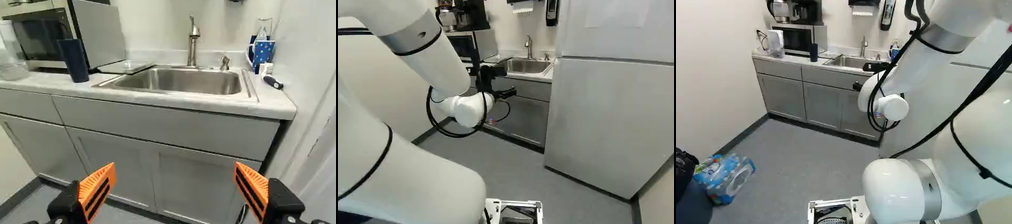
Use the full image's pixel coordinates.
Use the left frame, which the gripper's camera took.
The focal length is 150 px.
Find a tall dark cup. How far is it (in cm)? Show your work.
Position in the image: (74, 60)
Edges: (65, 62), (85, 56)
Span in pixels = sqrt((85 - 65)^2 + (62 - 56)^2) = 21 px
Physical span ≈ 8.3 cm
Depth = focal length * physical span / span in pixels = 150 * 8.3 / 21 = 59.3 cm
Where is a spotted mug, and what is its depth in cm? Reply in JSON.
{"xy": [263, 53], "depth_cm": 71.6}
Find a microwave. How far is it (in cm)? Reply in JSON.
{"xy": [102, 31], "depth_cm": 81.4}
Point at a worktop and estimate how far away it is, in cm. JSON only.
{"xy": [236, 106], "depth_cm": 44.7}
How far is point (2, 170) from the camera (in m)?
0.987
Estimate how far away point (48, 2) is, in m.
0.629
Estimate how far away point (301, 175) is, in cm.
35.3
